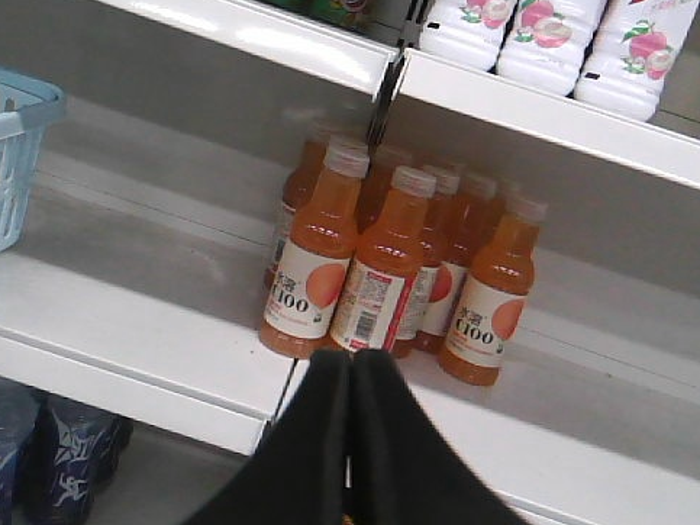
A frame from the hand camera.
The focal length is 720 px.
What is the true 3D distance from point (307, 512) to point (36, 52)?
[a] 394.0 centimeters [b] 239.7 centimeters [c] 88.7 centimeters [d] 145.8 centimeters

c

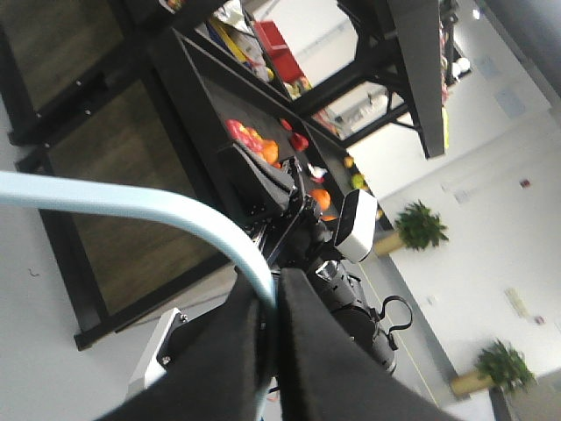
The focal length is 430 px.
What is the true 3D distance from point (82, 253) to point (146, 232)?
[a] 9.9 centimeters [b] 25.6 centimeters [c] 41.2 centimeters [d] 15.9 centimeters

b

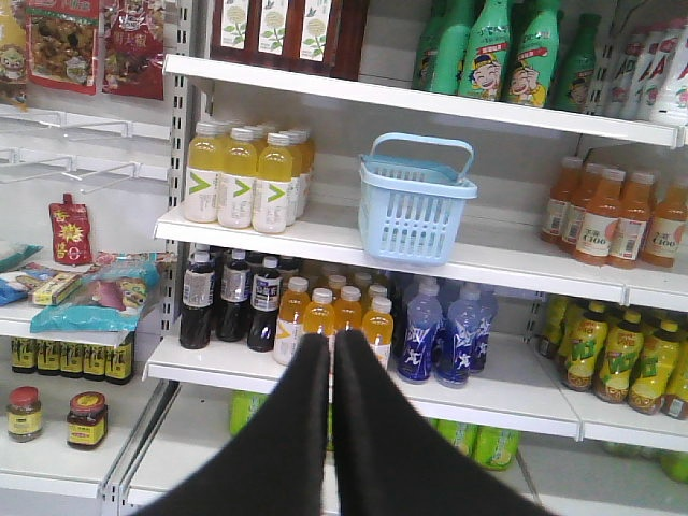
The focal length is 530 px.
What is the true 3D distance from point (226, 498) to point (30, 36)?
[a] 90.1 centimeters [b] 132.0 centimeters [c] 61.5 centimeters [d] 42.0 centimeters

b

